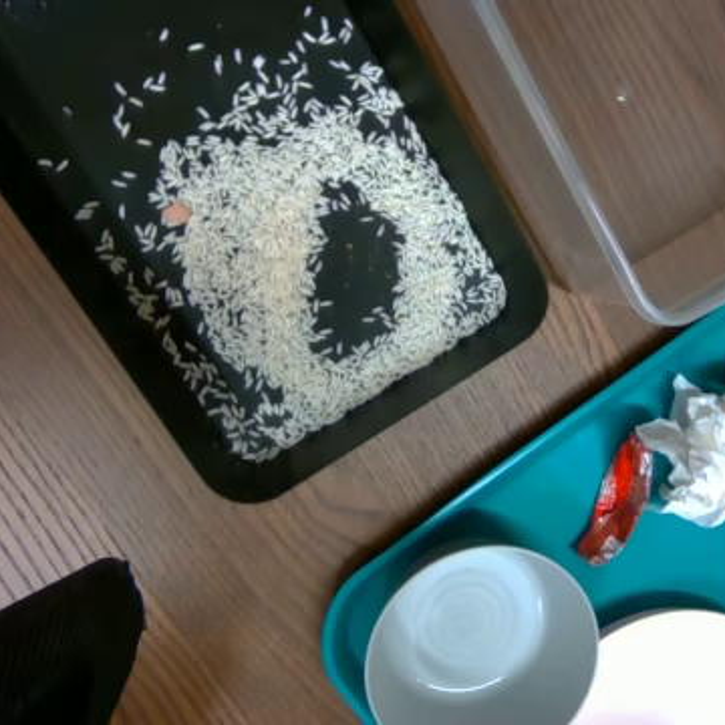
If the robot shifts sideways to the camera's left, does it go away from or toward the white bowl at x=482, y=645?
=> away from
After mirroring the image left-to-right, is the white bowl at x=482, y=645 on the left or right side?
=> left
